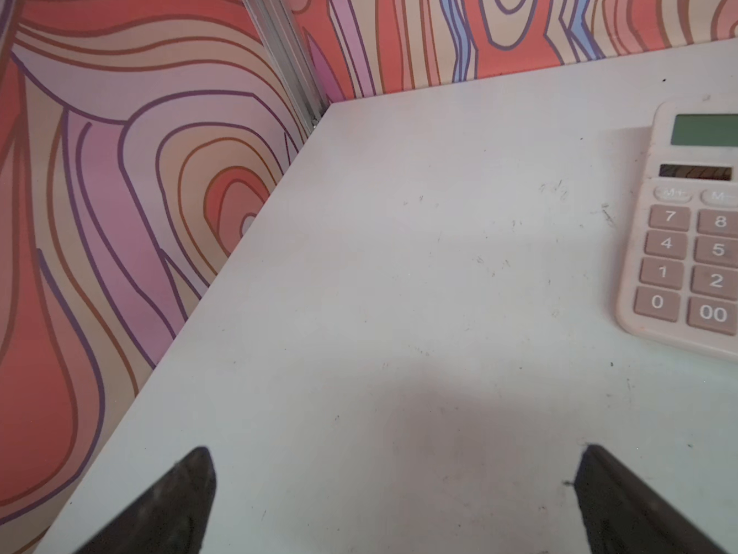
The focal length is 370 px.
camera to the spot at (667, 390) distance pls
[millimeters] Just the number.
164

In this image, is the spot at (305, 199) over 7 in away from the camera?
Yes

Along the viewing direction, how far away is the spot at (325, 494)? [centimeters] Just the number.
19.5

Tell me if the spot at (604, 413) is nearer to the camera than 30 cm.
Yes

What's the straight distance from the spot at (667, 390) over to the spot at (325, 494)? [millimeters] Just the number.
171

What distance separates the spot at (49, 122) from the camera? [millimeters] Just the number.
284

